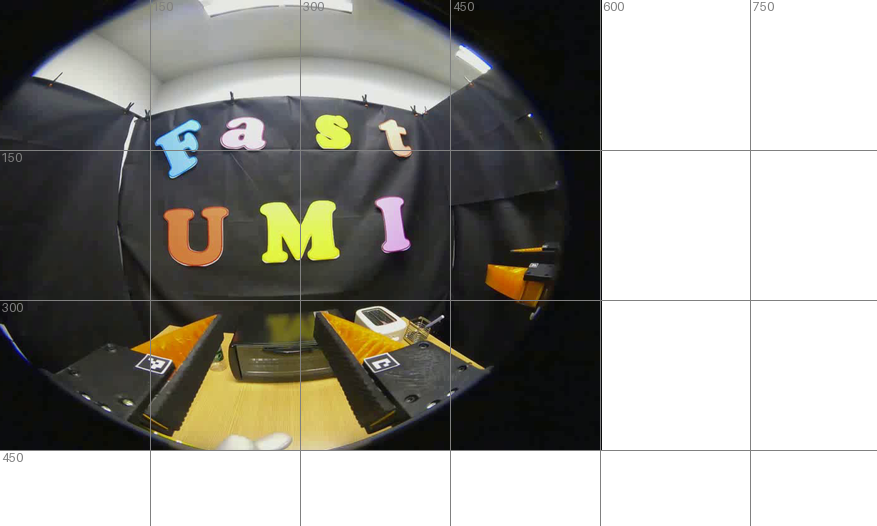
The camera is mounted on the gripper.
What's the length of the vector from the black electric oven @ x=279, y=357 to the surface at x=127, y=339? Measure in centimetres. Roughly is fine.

About 83 centimetres, straight-line.

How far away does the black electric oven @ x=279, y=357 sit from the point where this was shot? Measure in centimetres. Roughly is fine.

Looks like 38 centimetres.

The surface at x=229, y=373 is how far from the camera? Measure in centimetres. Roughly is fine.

The surface at x=229, y=373 sits about 40 centimetres away.

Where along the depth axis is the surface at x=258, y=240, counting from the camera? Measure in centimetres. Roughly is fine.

That's 81 centimetres.

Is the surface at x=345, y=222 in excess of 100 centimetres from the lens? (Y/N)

N

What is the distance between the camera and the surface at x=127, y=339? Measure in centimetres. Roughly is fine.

I'd estimate 53 centimetres.

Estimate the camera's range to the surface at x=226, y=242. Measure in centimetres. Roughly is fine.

That's 79 centimetres.

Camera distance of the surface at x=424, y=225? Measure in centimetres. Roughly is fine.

It's about 86 centimetres away.

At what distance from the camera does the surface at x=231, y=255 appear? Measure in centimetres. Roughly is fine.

Somewhere near 78 centimetres.

